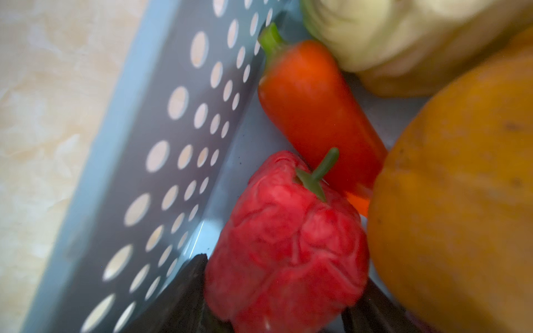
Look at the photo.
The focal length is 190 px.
Tell me the along-axis distance from the gripper's tips to the pale cabbage at (x=389, y=35). Answer in a sentence.
Moving straight along its axis, the tool tip reaches the level of the pale cabbage at (x=389, y=35) after 13 millimeters.
I want to point straight at the pale cabbage at (x=389, y=35). In my camera view, up or down? Answer in a sentence.
To line up on the pale cabbage at (x=389, y=35), the camera view shows the gripper should go up.
Left or right: which way must the jaws travel to line up with the pale cabbage at (x=389, y=35)? Answer in a sentence.
The pale cabbage at (x=389, y=35) lies to the gripper's right.
